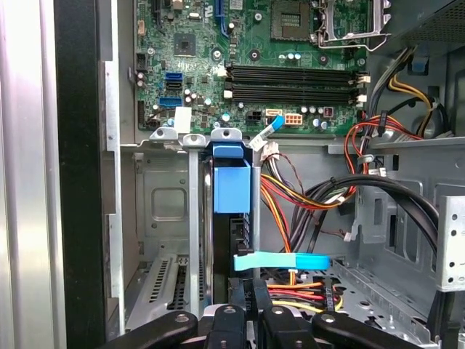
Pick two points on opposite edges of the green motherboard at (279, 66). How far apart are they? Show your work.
Actual size ≈ 24.4 cm
Opposite edges: (135, 65), (364, 68)
Apparent size = √((364 - 135)² + (68 - 65)²) = 229 px
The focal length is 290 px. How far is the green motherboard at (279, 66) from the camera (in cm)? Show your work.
Distance from the camera = focal length × actual size / apparent size = 290 × 24.4 / 229 = 30.9 cm
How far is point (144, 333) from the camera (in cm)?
9.3
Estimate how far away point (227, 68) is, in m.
0.282
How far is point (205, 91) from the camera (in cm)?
29.7
